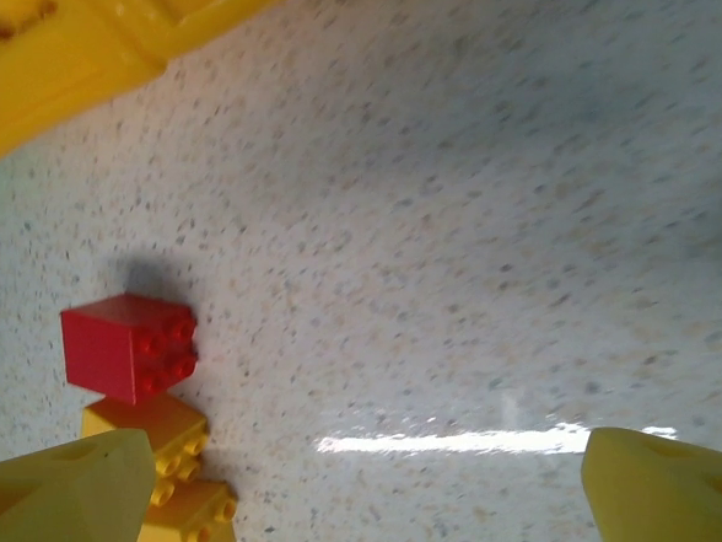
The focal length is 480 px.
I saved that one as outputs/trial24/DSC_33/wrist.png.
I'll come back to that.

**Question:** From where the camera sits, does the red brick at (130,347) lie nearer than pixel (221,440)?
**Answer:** yes

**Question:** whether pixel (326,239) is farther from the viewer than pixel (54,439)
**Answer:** no

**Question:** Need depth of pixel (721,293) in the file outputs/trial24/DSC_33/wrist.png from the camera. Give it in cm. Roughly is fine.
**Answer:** 13 cm

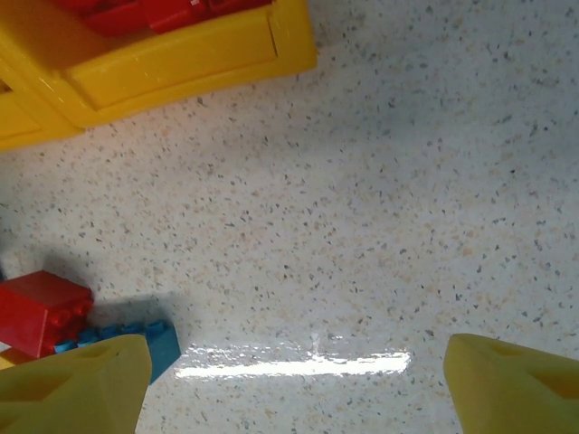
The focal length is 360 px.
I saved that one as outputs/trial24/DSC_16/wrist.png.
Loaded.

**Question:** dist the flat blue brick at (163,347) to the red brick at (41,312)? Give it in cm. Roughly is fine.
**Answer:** 7 cm

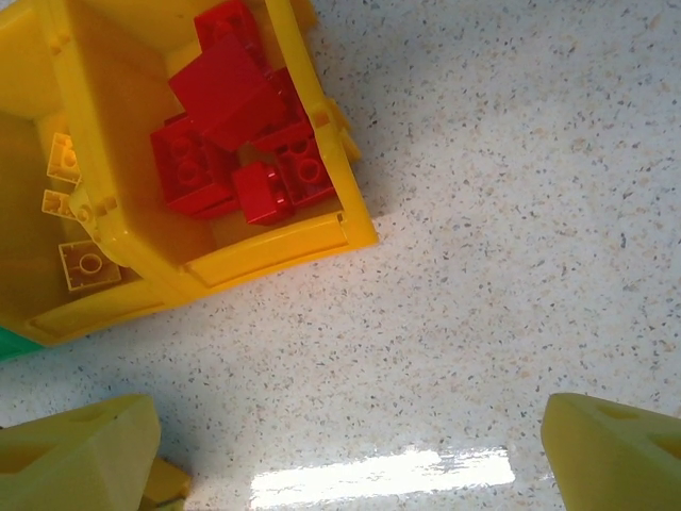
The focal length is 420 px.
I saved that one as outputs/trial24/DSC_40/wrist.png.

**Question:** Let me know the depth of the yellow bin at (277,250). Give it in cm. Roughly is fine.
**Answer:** 23 cm

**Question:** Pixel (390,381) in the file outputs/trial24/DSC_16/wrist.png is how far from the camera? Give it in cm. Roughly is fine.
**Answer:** 19 cm

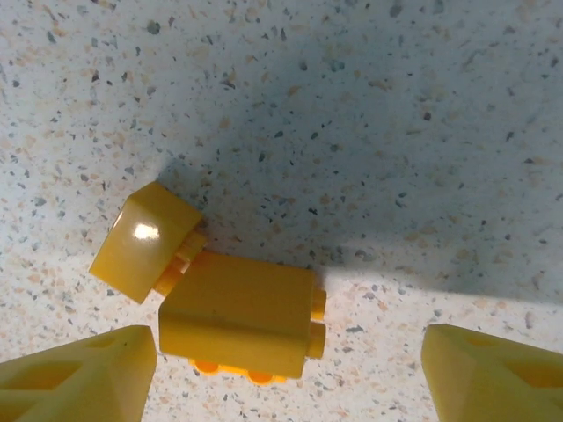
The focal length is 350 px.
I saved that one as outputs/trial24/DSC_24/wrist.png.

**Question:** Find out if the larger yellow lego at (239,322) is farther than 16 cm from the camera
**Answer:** no

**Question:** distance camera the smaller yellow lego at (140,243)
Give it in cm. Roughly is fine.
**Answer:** 10 cm

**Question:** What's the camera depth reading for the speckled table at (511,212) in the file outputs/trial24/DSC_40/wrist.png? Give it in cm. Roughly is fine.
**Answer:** 23 cm

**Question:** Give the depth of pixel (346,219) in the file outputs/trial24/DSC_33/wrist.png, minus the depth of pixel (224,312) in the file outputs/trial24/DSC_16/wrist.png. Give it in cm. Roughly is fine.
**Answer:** -4 cm

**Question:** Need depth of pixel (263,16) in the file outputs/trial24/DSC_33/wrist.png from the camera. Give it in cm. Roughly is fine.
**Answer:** 16 cm

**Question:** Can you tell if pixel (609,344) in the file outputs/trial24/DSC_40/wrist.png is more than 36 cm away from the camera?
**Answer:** no

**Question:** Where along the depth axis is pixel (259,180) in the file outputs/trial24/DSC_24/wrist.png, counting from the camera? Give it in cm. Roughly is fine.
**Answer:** 10 cm

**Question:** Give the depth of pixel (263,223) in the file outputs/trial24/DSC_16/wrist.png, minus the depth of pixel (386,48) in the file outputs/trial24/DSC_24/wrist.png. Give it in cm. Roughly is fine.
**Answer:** 10 cm

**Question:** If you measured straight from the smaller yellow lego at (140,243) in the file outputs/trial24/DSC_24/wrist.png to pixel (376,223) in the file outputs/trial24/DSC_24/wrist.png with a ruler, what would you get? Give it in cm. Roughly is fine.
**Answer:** 7 cm

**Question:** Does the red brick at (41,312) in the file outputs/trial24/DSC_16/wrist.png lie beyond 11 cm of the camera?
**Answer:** yes

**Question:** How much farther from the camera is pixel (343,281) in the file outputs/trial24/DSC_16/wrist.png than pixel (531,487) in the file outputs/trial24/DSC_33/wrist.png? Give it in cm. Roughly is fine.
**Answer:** 3 cm

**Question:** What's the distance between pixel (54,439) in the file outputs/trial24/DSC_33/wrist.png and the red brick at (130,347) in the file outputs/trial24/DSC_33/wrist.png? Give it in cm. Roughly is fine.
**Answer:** 13 cm

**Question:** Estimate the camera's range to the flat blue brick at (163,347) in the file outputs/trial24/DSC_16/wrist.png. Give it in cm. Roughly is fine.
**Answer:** 20 cm

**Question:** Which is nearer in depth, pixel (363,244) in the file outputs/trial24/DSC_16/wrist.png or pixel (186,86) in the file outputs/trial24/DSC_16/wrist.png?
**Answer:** pixel (186,86) in the file outputs/trial24/DSC_16/wrist.png

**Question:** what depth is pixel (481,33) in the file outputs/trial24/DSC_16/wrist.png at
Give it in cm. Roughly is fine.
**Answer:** 16 cm

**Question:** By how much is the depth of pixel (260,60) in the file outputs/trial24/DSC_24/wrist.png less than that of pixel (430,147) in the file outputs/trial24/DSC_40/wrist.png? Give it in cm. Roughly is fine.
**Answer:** 15 cm

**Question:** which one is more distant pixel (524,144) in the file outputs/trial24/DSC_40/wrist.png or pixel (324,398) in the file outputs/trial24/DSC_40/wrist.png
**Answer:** pixel (324,398) in the file outputs/trial24/DSC_40/wrist.png

